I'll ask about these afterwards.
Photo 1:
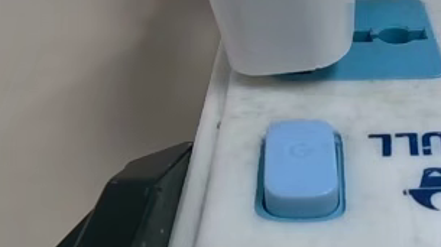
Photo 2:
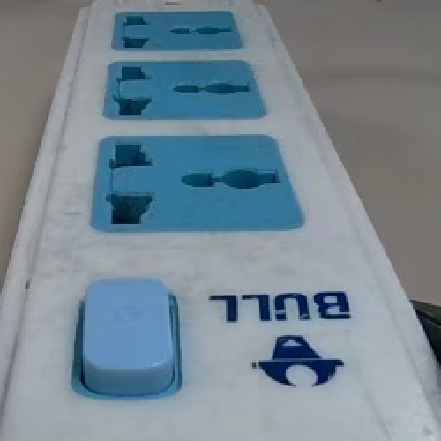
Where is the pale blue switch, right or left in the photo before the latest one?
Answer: right
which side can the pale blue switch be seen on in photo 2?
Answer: left
